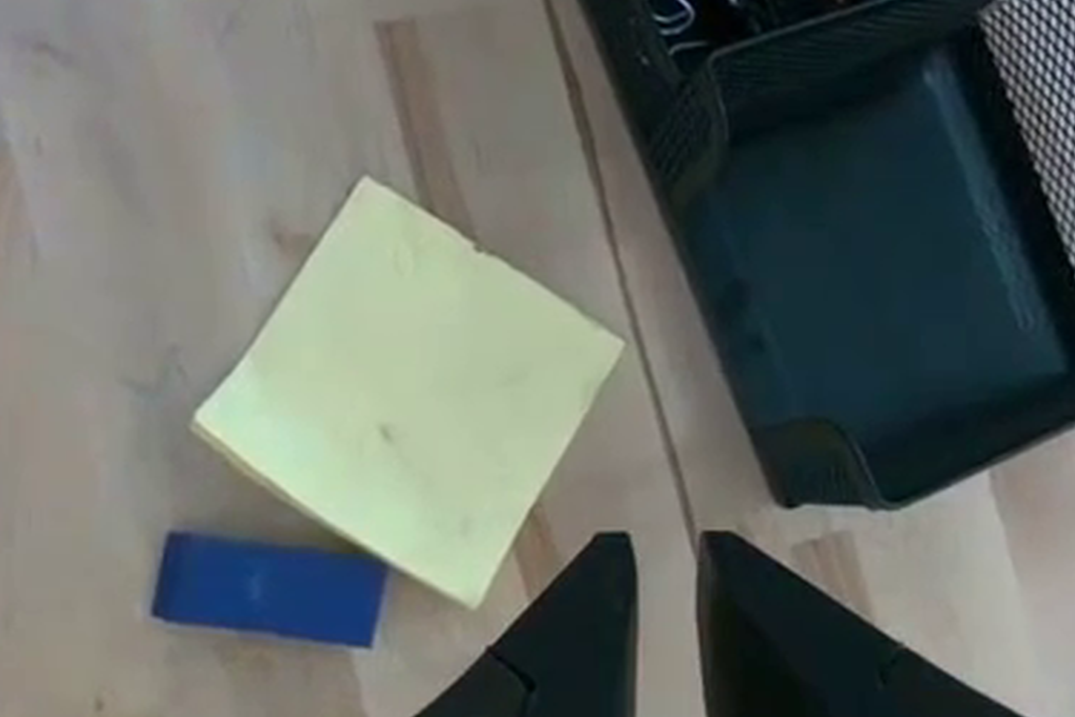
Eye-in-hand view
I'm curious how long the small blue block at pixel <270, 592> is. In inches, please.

1.9

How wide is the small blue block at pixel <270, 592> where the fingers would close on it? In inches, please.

0.8

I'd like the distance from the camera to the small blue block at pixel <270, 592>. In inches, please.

8.3

